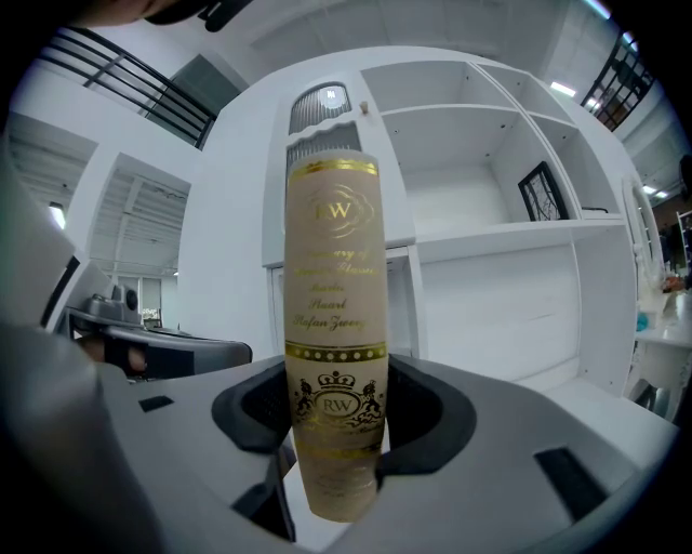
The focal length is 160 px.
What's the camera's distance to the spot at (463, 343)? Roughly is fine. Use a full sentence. In camera coordinates, the spot at (463, 343) has a depth of 0.41 m.
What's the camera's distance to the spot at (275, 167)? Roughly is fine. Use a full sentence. In camera coordinates, the spot at (275, 167) has a depth of 0.34 m.
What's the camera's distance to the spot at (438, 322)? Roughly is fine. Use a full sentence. In camera coordinates, the spot at (438, 322) has a depth of 0.44 m.
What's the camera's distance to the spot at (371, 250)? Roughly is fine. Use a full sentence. In camera coordinates, the spot at (371, 250) has a depth of 0.08 m.
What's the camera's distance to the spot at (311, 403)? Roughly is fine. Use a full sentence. In camera coordinates, the spot at (311, 403) has a depth of 0.07 m.
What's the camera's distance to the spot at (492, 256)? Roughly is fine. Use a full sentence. In camera coordinates, the spot at (492, 256) has a depth of 0.40 m.
